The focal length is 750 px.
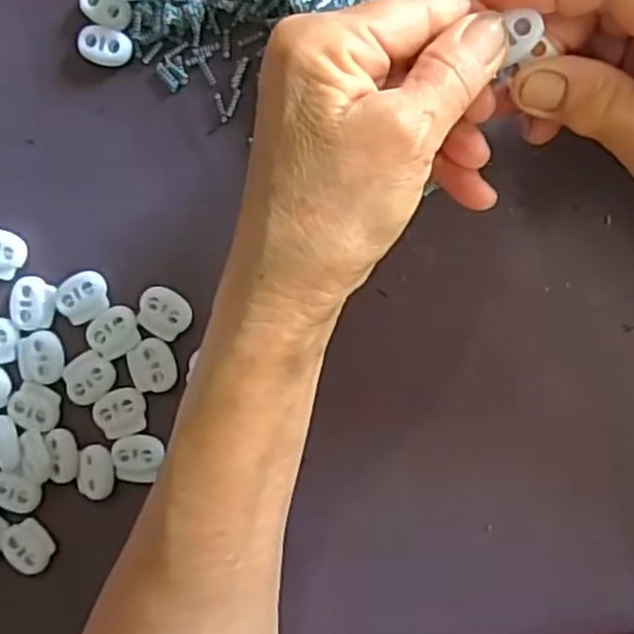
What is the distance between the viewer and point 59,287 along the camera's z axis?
1.051 ft

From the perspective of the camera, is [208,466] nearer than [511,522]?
Yes

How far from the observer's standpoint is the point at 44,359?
0.324 meters

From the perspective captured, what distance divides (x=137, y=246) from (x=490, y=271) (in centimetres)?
14.6

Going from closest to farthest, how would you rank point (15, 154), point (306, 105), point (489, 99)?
1. point (306, 105)
2. point (489, 99)
3. point (15, 154)

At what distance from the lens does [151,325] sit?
0.314 metres

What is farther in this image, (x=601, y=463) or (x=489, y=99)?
(x=601, y=463)

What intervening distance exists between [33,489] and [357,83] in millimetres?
225

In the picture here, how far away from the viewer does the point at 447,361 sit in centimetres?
29.7

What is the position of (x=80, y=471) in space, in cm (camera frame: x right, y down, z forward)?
(-9.7, 6.3, 32.6)

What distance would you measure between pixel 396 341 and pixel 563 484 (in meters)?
0.085

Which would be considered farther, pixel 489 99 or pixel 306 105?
pixel 489 99

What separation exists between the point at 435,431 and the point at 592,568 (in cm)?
7.8

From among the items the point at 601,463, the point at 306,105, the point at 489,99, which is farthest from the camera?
the point at 601,463

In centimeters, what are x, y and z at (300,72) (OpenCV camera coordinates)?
(-0.4, -6.8, 20.2)

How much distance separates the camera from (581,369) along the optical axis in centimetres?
28.5

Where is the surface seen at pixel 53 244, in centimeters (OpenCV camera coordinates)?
(-11.1, -3.2, 32.5)

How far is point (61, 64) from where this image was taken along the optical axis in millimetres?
318

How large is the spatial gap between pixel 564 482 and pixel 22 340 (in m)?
0.229

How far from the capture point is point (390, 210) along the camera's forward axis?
203 millimetres

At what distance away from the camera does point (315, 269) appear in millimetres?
206

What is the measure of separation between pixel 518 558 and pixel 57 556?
19.3 centimetres

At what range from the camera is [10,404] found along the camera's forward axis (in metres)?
0.327
